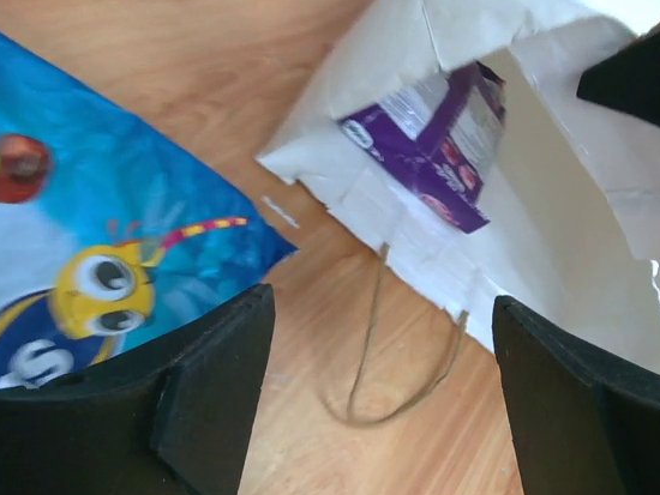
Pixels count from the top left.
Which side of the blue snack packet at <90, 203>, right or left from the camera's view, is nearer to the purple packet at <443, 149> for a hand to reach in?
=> Right
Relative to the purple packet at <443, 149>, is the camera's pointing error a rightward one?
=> No
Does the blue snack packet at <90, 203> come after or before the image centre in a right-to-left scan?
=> After
